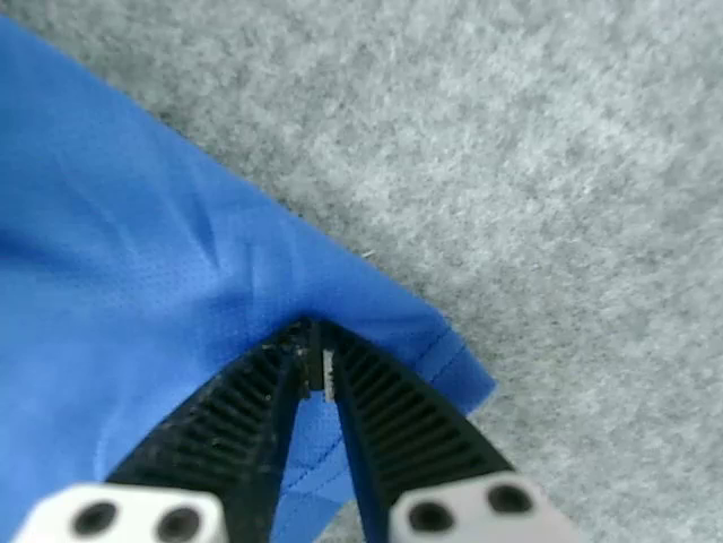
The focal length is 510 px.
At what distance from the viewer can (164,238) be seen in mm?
114

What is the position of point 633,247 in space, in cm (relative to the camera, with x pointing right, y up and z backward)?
(6.5, 0.4, -12.0)

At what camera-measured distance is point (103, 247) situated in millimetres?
116

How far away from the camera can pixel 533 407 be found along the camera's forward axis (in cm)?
13.8

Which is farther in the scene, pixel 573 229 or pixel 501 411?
pixel 501 411

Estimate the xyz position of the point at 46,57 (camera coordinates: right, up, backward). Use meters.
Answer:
(-0.059, 0.040, -0.098)

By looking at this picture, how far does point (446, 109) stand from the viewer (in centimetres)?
10.8

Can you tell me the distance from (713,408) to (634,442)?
2.3 cm

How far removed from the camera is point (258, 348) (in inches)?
4.43

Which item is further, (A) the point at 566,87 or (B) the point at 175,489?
(A) the point at 566,87

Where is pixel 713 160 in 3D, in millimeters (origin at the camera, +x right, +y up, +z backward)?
(78, 23, -112)

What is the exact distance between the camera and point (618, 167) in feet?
0.370

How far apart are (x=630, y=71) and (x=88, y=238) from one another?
121mm

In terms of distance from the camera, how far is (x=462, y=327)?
0.421 ft

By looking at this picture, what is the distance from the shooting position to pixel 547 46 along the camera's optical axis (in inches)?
4.08

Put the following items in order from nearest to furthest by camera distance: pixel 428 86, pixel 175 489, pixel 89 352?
1. pixel 175 489
2. pixel 428 86
3. pixel 89 352

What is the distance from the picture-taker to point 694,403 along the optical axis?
140mm

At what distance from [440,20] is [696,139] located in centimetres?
6.1

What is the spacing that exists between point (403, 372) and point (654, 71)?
0.263 ft

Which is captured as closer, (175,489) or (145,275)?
(175,489)

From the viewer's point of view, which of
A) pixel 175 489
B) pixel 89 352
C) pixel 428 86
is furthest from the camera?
pixel 89 352

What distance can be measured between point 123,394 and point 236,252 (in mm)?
50
